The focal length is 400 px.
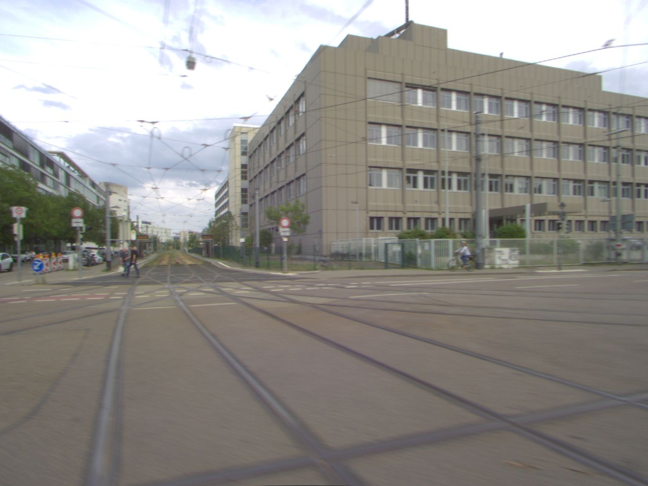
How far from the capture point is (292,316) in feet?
28.9

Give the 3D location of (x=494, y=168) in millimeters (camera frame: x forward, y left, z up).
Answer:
(49843, -20707, 8707)

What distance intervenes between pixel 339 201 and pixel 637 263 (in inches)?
1009

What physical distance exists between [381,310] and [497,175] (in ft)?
152

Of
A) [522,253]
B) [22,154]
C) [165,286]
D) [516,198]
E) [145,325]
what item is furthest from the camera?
[22,154]

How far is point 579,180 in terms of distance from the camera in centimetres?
5555

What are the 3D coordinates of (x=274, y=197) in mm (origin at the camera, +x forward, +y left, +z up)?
(61653, 7750, 6825)

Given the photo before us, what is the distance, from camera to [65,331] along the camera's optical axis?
7.08m

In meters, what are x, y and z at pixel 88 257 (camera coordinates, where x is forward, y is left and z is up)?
(39.91, 24.37, -1.42)

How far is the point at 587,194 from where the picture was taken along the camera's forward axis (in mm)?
55409

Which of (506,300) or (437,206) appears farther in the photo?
(437,206)

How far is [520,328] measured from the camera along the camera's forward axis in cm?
731

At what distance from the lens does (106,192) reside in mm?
30177

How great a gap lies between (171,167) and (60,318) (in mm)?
12974

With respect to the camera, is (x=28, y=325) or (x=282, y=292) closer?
(x=28, y=325)

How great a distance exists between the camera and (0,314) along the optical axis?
361 inches

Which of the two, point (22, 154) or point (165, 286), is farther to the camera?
point (22, 154)

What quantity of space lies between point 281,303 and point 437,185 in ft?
130

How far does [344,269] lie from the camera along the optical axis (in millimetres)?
26205

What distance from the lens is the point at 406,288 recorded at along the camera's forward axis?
15.1m

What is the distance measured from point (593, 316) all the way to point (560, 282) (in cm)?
859

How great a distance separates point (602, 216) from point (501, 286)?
51.7 m

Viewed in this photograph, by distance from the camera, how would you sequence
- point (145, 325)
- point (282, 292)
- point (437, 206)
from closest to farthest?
point (145, 325) → point (282, 292) → point (437, 206)
